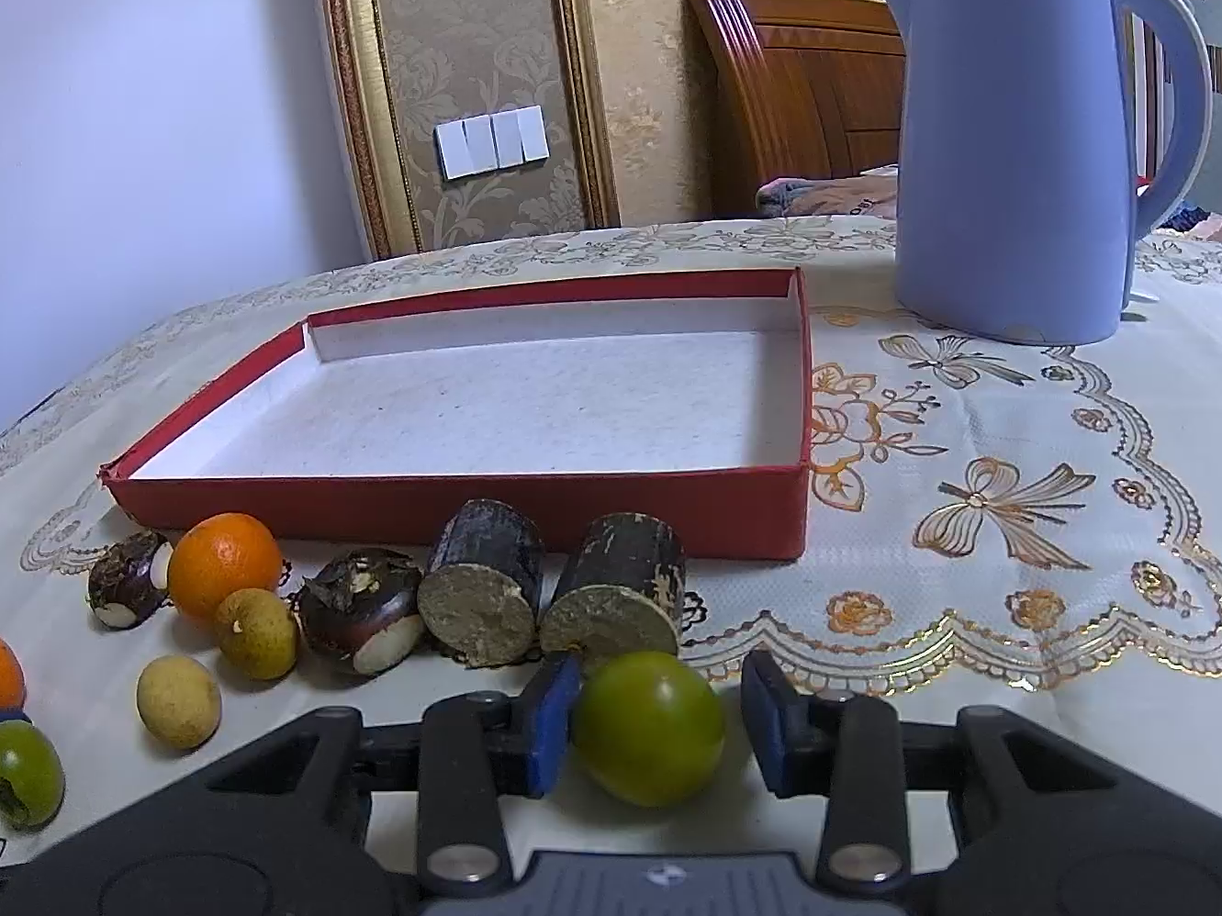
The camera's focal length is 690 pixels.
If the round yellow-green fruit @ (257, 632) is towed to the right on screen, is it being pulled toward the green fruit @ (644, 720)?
Yes.
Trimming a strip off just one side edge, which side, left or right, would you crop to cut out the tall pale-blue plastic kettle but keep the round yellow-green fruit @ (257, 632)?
Right.
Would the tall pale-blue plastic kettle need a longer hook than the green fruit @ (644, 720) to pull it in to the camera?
Yes.
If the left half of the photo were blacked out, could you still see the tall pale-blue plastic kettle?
Yes.
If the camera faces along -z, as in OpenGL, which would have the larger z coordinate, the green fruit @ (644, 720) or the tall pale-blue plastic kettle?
The green fruit.
